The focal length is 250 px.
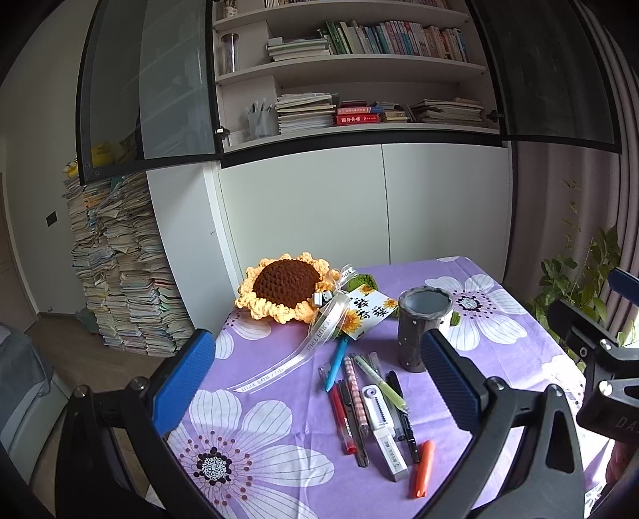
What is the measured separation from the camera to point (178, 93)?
0.48 meters

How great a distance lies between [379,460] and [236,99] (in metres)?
0.97

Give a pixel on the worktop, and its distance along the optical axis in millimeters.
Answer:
[280,432], 232 millimeters

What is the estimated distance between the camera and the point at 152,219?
76.8 centimetres

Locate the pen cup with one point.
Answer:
(420, 328)

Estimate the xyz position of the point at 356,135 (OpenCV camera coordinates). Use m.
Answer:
(0.109, -0.385, 0.678)

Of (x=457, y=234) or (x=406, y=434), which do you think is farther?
(x=457, y=234)

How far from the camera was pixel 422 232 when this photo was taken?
30.68 inches

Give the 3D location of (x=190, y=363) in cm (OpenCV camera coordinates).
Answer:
(-5.3, 4.2, 8.3)

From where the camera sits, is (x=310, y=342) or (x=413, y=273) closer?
(x=310, y=342)

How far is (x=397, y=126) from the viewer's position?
660 millimetres

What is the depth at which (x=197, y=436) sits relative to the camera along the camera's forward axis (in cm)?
21.7

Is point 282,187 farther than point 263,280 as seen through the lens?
Yes

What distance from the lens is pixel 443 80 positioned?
76.6 cm

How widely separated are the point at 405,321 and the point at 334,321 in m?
0.12

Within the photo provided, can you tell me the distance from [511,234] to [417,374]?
87.6 centimetres

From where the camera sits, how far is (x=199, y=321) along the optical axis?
85.3 centimetres

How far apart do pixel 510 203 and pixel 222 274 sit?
1.10m

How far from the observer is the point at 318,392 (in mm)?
285
